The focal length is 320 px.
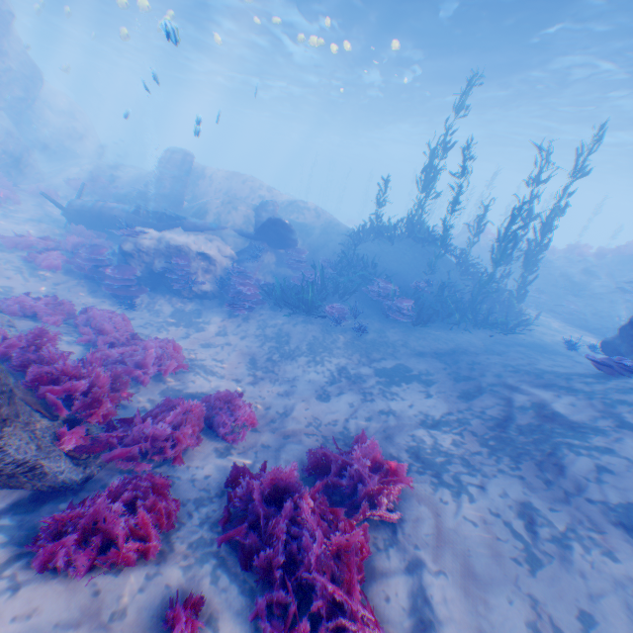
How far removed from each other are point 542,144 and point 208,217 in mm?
38237

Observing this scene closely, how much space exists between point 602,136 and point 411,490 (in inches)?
1498

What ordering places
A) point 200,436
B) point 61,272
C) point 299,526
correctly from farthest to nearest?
point 61,272 → point 200,436 → point 299,526

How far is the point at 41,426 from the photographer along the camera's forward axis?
12.8 ft

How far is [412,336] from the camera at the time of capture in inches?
422

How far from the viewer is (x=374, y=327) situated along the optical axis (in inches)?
446

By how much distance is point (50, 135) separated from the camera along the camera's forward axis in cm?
2450

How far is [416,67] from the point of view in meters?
22.6

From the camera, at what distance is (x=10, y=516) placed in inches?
127

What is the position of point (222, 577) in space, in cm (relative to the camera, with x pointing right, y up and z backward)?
(-94, -259, -314)

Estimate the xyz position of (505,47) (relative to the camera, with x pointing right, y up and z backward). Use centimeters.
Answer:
(1053, 1493, -1759)

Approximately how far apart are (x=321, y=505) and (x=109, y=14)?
126 ft

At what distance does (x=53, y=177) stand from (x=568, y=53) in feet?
103

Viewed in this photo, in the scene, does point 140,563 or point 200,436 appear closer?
point 140,563

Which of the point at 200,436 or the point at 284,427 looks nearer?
the point at 200,436

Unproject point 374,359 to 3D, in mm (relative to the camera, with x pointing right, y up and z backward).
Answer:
(1738, -1292, -9508)

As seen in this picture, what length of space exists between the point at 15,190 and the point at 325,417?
21.8 metres

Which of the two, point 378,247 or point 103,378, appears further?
point 378,247

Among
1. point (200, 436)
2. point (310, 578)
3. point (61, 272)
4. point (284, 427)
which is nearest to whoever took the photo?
point (310, 578)

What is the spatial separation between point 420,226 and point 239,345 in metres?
9.63

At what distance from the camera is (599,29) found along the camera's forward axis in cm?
1441

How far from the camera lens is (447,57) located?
794 inches

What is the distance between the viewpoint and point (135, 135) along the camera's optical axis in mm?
49812
